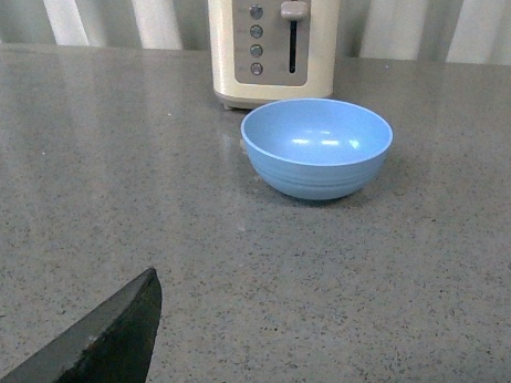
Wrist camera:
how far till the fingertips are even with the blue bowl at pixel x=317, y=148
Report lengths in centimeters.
33.5
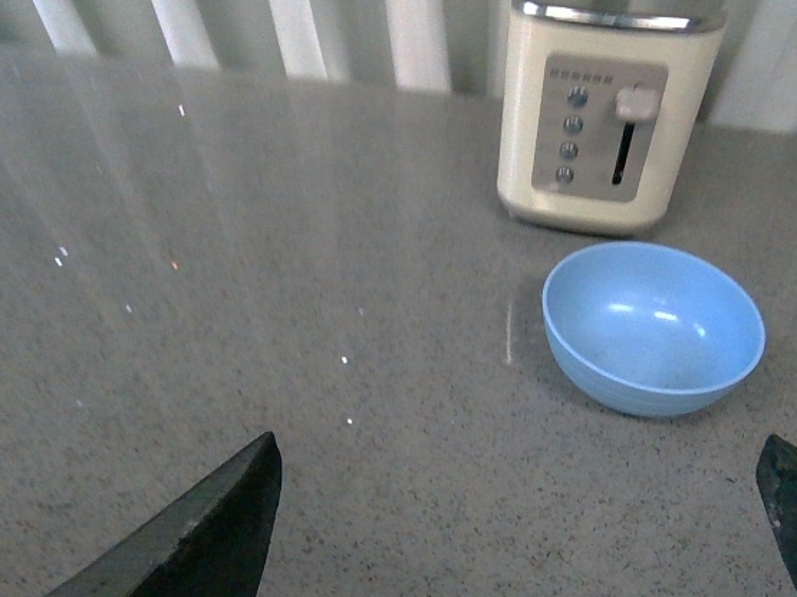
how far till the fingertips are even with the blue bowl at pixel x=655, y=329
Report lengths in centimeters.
27.5
